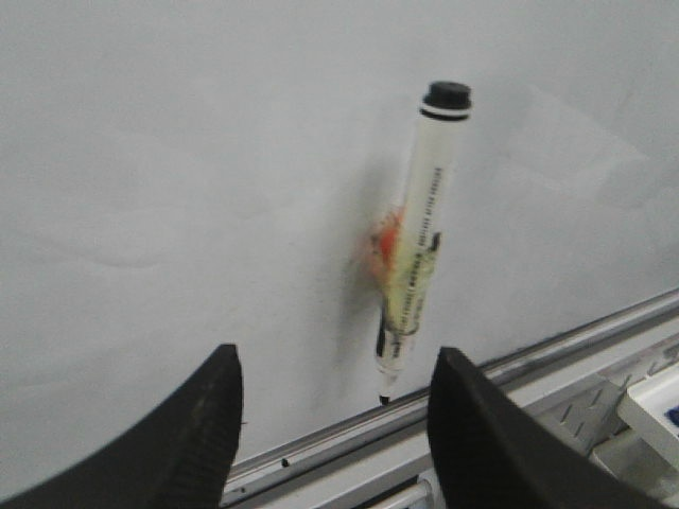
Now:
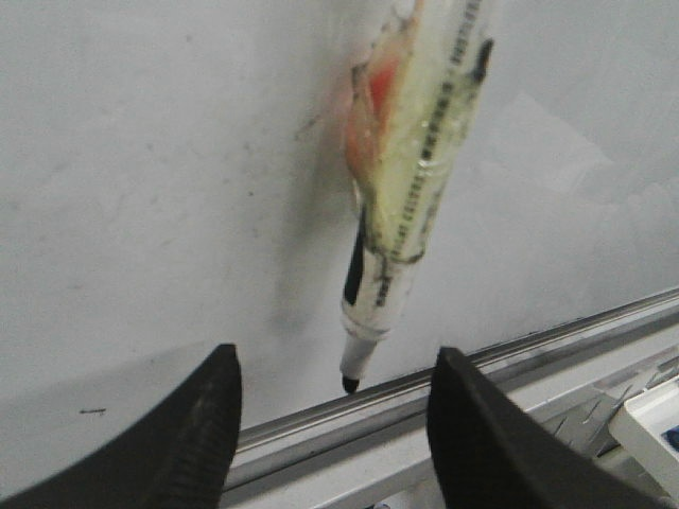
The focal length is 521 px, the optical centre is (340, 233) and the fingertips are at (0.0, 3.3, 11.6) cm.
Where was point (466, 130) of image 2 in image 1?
[433, 270]
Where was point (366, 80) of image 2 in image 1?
[378, 243]
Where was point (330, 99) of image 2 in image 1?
[360, 249]
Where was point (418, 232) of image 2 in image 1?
[413, 319]
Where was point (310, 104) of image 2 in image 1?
[350, 254]
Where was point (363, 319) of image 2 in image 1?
[387, 364]
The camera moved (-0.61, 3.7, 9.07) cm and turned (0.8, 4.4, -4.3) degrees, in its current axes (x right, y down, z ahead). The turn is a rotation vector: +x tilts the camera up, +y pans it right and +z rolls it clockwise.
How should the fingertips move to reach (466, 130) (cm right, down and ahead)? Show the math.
In image 1: (433, 270)
Lens distortion: small
Corrected for the turn = (433, 270) rotated by (-0.8, -4.4, 4.3) degrees = (389, 282)
Parallax in y = 282 - 130 = 152 px
Pixels from centre = 282 - 233 = 49 px
Depth = (focal length * move down - pixels from centre * move ahead) / parallax = (521 * 3.7 - 49 * 9.07) / 152 = (1927.7 - 444.43) / 152 = 1483.27 / 152 = 9.8 cm
Right of the camera = (x - centre x) * depth / focal length = (466 - 340) * 9.8 / 521 = 2.4 cm
Down from the camera = (y - centre y) * depth / focal length = (130 - 233) * 9.8 / 521 = -1.9 cm
Offset = (right, down, depth) - fingertips = (2.4, -1.9, 9.8) - (0.0, 3.3, 11.6) = (2.4, -5.2, -1.8) cm
Between the fingers? no
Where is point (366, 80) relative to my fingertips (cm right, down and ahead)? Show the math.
In image 1: (378, 243)
Lens distortion: small
Corrected for the turn = (378, 243) rotated by (-0.8, -4.4, 4.3) degrees = (337, 252)
Parallax in y = 252 - 80 = 172 px
Pixels from centre = 252 - 233 = 19 px
Depth = (focal length * move down - pixels from centre * move ahead) / parallax = (521 * 3.7 - 19 * 9.07) / 172 = (1927.7 - 172.33) / 172 = 1755.37 / 172 = 10.2 cm
Right of the camera = (x - centre x) * depth / focal length = (366 - 340) * 10.2 / 521 = 0.5 cm
Down from the camera = (y - centre y) * depth / focal length = (80 - 233) * 10.2 / 521 = -3.0 cm
Offset = (right, down, depth) - fingertips = (0.5, -3.0, 10.2) - (0.0, 3.3, 11.6) = (0.5, -6.3, -1.4) cm
Between the fingers? no
